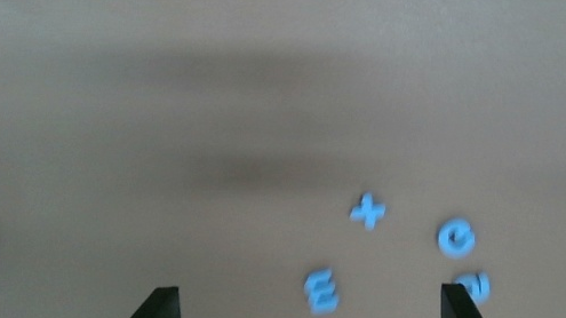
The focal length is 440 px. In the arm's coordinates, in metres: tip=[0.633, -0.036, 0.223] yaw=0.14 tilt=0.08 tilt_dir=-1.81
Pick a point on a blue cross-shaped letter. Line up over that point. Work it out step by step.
Blue cross-shaped letter: pixel (366, 213)
Spot straight below the gripper: (332, 150)
Offset right in the picture ≈ 0.029 m
Offset up in the picture ≈ -0.059 m
Picture right, in the arm's axes = (cos(yaw), sin(yaw)) = (cos(0.14), sin(0.14)) = (0.990, 0.140)
Picture up, in the arm's axes = (-sin(yaw), cos(yaw)) = (-0.140, 0.990)
Move = offset right × picture right + offset up × picture up = 0.029 × (0.990, 0.140) + (-0.059) × (-0.140, 0.990) = (0.037, -0.054) m
Target = tip + move = (0.633, -0.036) + (0.037, -0.054) = (0.670, -0.090) m
Length of the move = √(0.037² + (-0.054)²) = 0.065 m
Lined up to begin with (within 0.02 m)? 0.065 ≥ 0.02, so no
